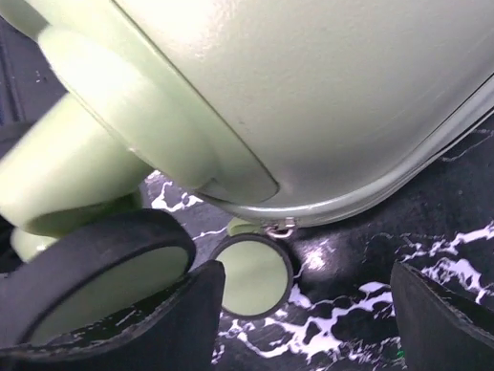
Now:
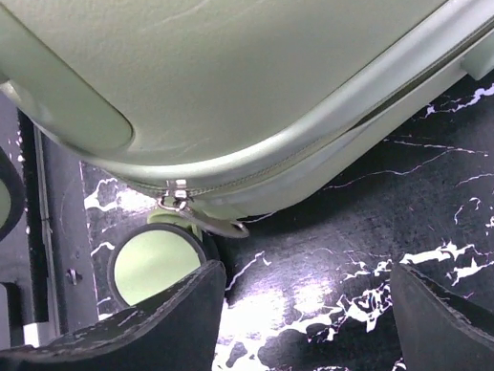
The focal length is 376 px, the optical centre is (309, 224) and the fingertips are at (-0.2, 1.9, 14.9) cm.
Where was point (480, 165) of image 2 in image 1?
out of view
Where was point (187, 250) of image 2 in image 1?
[273, 255]
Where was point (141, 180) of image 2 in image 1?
[265, 218]
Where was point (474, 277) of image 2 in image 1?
out of view
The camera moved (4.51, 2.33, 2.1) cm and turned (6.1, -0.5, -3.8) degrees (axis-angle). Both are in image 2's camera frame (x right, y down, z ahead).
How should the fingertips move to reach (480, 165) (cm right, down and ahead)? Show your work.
Same point in image 1: out of view, so can't triangulate
Estimated depth ≈ 25.4 cm
Right of the camera = (x − centre x) × depth / focal length = (480 − 309) × 25.4 / 376 = 11.6 cm
Down from the camera = (y − centre y) × depth / focal length = (165 − 224) × 25.4 / 376 = -4.0 cm
From the fingertips = (right, down, depth) − fingertips = (11.6, -4.0, 25.4) − (-0.2, 1.9, 14.9) = (11.8, -5.9, 10.5) cm
Between the fingers? no
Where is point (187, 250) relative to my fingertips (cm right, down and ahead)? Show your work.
Same point in image 1: (273, 255)
Lens distortion: small
With the camera's turn undone = (273, 255) rotated by (-6.1, 0.5, 3.8) degrees = (272, 293)
Shift in x = 272 − 187 = 85 px
Pixels from centre = 272 − 309 = -37 px
Depth = (focal length × move right − pixels from centre × move ahead) / shift = (376 × 4.51 − (-37) × 2.1) / 85 = (1695.76 − (-77.7)) / 85 = 1773.46 / 85 = 20.9 cm
Right of the camera = (x − centre x) × depth / focal length = (187 − 309) × 20.9 / 376 = -6.8 cm
Down from the camera = (y − centre y) × depth / focal length = (250 − 224) × 20.9 / 376 = 1.4 cm
From the fingertips = (right, down, depth) − fingertips = (-6.8, 1.4, 20.9) − (-0.2, 1.9, 14.9) = (-6.6, -0.5, 6.0) cm
Between the fingers? no
